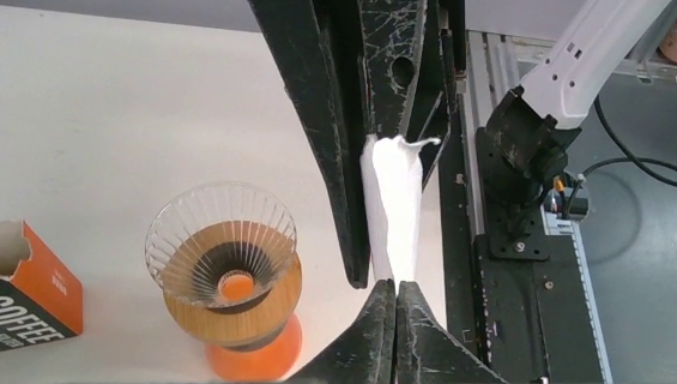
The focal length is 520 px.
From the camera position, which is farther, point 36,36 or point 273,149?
point 36,36

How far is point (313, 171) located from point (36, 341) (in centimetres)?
32.4

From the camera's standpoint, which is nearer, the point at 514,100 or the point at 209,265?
the point at 209,265

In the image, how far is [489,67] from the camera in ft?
2.504

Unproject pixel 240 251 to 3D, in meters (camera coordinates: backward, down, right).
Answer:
(-0.409, 0.047, -0.075)

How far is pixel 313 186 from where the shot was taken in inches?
24.38

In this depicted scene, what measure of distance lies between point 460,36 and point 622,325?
0.467 metres

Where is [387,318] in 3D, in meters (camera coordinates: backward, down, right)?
(-0.109, 0.027, 0.011)

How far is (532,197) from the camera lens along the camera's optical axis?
0.574 metres

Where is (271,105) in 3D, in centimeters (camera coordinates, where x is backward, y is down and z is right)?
(-69.3, -11.2, -8.4)

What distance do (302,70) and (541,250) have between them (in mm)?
473

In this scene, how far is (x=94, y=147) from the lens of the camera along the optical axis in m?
0.640

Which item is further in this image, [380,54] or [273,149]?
[273,149]

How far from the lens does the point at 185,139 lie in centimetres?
65.3

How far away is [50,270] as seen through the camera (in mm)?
452

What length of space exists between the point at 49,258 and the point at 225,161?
230mm

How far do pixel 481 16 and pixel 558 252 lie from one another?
0.404 metres

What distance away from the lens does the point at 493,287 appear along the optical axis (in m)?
0.541

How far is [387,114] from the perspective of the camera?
17.1cm

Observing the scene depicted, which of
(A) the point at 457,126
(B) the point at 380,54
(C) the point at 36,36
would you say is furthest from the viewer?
(C) the point at 36,36

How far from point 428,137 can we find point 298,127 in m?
0.471

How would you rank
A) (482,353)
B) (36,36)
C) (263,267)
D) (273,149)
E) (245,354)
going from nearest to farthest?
(263,267), (245,354), (482,353), (273,149), (36,36)

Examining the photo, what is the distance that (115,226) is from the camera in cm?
57.7
